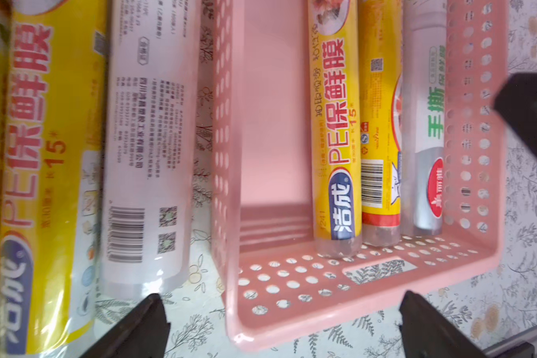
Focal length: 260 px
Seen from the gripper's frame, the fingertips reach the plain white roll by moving seven centimetres left, four centimetres up and eight centimetres forward.
